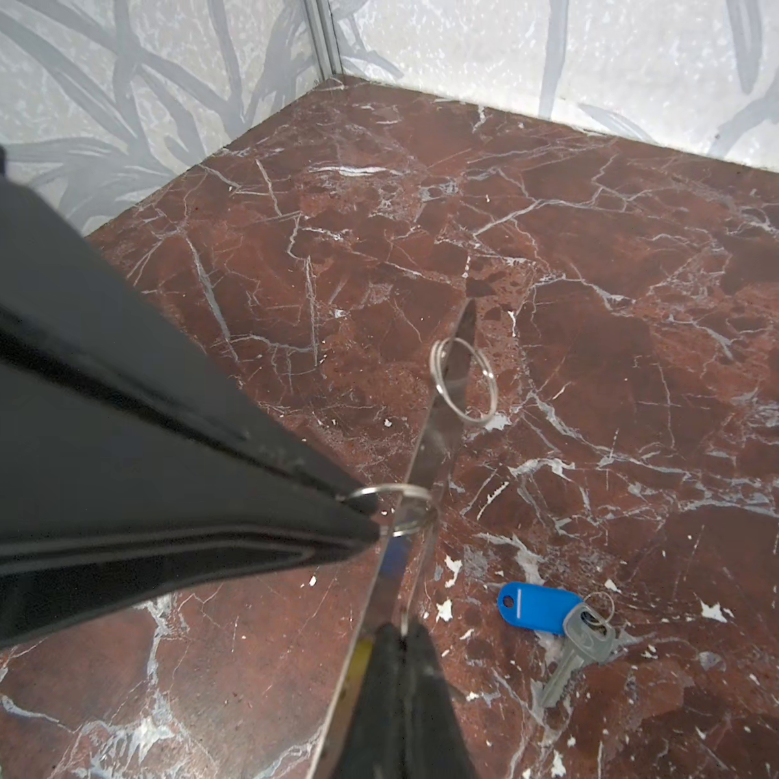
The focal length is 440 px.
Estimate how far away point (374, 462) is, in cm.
31.3
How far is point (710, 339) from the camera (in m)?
0.327
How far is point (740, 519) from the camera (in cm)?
25.7
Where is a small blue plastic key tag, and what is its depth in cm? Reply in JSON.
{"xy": [536, 607], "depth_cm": 24.5}
